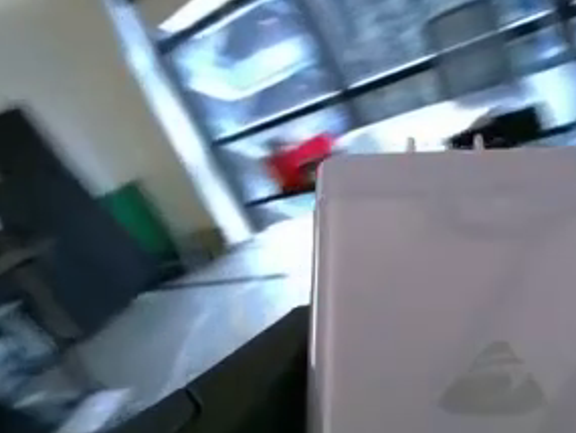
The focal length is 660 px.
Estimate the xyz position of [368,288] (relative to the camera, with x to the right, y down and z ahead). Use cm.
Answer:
(1.1, 1.0, 8.8)

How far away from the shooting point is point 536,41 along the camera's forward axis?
3.189 m

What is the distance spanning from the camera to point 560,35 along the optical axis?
3098 mm

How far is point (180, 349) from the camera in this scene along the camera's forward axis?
387.2cm

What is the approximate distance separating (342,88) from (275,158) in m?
1.683

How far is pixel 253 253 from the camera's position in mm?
4902

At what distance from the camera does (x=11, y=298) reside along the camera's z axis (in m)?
3.067

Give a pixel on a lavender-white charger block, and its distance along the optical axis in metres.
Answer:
(471, 330), 0.081 metres

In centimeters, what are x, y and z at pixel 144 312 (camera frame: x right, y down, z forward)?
(-99.1, 68.4, 487.6)

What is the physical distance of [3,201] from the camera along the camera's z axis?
3010 mm

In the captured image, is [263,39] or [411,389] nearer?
[411,389]

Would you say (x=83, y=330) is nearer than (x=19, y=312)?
No

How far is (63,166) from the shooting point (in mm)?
4885

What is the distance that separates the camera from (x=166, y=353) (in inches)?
153.90

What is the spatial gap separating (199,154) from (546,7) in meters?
2.961

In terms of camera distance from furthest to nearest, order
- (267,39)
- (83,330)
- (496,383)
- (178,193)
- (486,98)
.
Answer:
(178,193) → (83,330) → (267,39) → (486,98) → (496,383)

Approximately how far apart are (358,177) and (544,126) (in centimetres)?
175.4

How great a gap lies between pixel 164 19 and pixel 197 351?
242.9 cm
